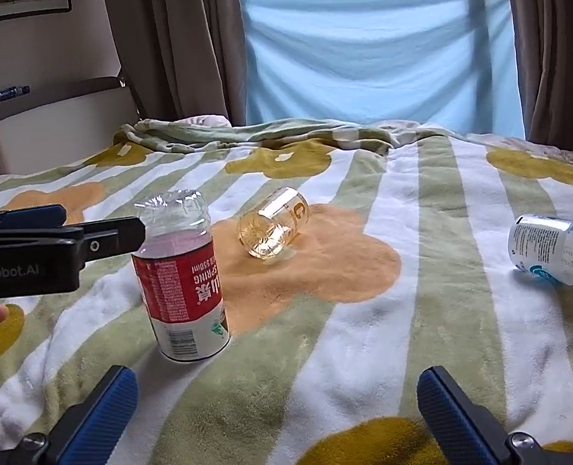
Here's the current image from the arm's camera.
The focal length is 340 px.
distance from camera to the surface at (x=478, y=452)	6.2 centimeters
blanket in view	yes
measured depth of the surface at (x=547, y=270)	22.4 centimeters
